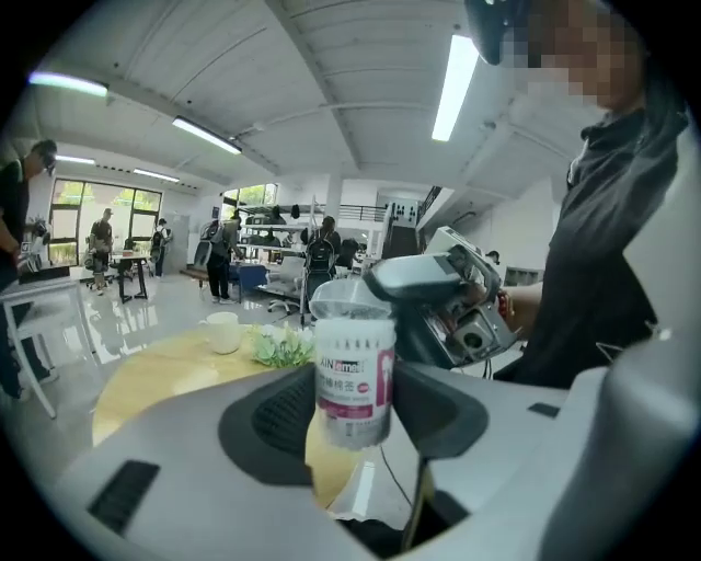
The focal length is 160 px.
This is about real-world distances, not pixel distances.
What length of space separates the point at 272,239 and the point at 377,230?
18.775ft

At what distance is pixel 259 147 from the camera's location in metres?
2.36

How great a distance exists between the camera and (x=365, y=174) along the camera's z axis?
115.08 inches

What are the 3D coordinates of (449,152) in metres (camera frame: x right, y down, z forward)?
(1.565, -2.064, 1.988)

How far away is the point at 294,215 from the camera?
2726 mm

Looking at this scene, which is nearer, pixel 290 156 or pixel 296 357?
pixel 296 357

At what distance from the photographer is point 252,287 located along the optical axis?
2.67 meters

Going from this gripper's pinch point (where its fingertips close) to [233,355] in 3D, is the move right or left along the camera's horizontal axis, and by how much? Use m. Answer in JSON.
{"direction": "left", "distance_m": 0.311}

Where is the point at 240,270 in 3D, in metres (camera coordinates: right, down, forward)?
(-1.809, -0.212, 2.422)

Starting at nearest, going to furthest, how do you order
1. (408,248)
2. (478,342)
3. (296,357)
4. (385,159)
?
(478,342)
(296,357)
(385,159)
(408,248)

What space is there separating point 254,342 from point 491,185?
402.8 centimetres

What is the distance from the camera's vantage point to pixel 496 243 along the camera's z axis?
9.782 feet

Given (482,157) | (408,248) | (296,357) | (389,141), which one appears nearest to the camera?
(296,357)

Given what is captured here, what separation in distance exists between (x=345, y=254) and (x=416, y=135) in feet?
9.04

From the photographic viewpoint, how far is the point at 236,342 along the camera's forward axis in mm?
378

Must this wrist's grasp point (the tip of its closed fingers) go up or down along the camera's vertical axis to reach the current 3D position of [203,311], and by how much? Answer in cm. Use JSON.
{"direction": "down", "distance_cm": 37.5}

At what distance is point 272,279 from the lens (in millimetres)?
2655

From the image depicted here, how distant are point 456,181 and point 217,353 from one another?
3855 millimetres

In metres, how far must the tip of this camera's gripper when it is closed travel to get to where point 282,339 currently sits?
0.34

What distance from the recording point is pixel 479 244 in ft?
12.22

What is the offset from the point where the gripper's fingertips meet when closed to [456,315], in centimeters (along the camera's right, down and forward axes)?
(9.5, -2.2, 3.5)

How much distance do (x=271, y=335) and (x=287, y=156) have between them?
3741 millimetres

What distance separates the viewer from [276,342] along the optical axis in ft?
1.22

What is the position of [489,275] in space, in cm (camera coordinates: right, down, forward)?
(12.4, -0.7, 12.3)

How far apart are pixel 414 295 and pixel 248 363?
0.43 metres

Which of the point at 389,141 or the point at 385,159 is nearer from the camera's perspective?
the point at 389,141

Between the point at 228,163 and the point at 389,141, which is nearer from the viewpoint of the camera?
the point at 389,141
